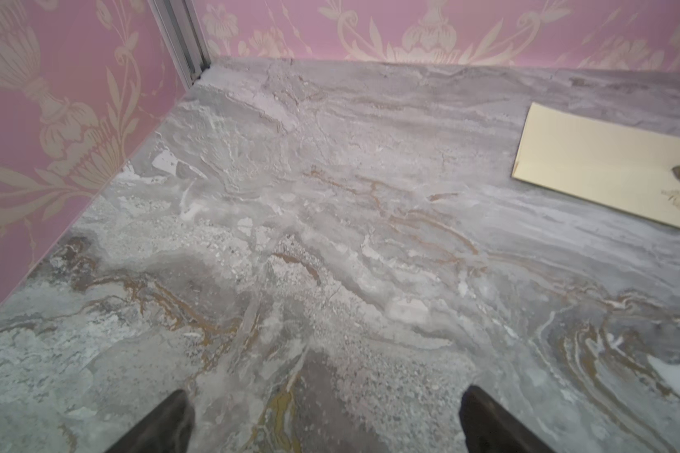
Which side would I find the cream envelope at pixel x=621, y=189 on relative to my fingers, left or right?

right

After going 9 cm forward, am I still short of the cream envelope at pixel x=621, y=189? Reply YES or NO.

YES

